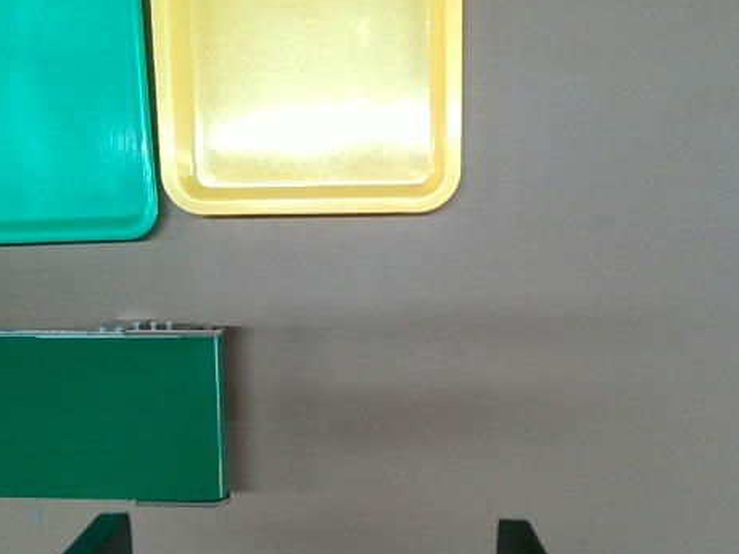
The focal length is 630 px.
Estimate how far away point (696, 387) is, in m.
0.59
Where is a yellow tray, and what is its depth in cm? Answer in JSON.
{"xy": [309, 31], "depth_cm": 55.3}
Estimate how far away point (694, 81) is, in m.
0.55
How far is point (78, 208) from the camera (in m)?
0.58
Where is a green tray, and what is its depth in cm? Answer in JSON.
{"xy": [0, 23], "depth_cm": 56.1}
